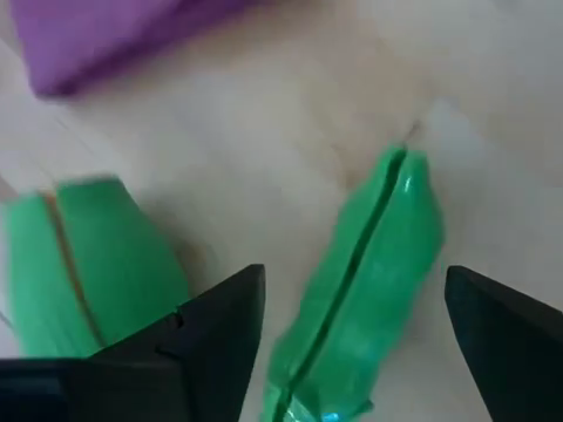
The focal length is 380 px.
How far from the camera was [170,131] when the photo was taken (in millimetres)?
156

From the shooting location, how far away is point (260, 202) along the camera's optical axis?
14.4cm

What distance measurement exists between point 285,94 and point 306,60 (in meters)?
0.015

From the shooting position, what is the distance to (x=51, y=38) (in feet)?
0.523

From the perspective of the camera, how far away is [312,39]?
140 mm

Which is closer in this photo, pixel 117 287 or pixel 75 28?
pixel 117 287

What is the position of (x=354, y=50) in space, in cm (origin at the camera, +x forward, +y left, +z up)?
(13.5, -2.7, 5.8)

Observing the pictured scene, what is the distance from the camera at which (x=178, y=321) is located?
0.239ft

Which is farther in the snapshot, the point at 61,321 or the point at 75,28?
the point at 75,28

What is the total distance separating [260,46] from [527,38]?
0.093 m

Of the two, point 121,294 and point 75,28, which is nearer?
point 121,294

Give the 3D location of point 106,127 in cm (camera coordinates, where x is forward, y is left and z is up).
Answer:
(16.5, 7.2, 3.5)

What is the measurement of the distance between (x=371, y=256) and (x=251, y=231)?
5.2 cm

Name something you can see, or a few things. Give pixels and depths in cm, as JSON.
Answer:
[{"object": "slim green pod", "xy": [360, 281], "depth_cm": 10.9}]

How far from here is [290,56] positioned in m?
0.142

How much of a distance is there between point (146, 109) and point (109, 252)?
68mm

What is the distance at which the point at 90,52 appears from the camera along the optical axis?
15.2 cm

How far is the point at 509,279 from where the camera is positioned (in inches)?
4.63
